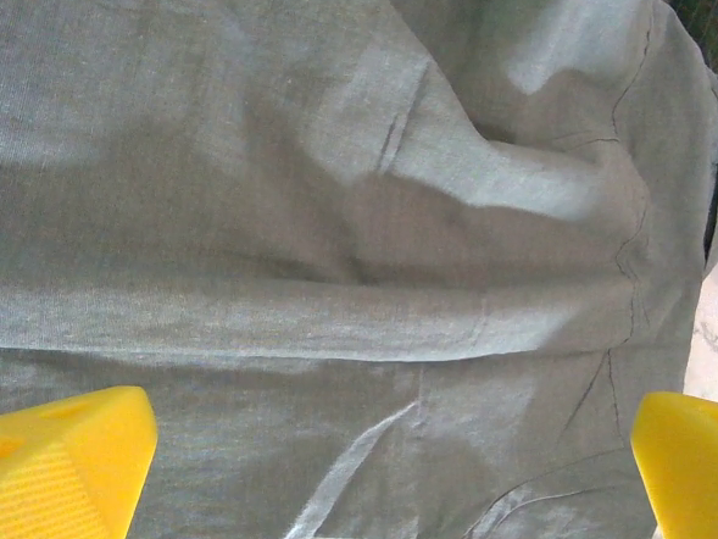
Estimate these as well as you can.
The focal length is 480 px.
what's the forward distance to the cloth at pixel (391, 229) from the fingertips along the gripper's axis
[inches] Just the number.
Answer: 5.7
Hey, is the hand aimed at the cloth at pixel (391, 229) to within about 0.5 in? Write 1 for yes and 0 for no.
Answer: 0
